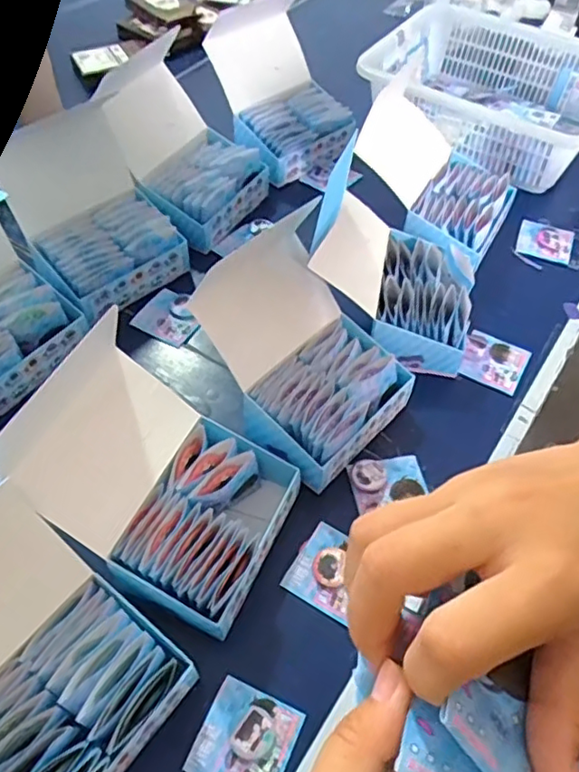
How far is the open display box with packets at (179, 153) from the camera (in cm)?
76.7
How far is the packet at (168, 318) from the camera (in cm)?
69.4
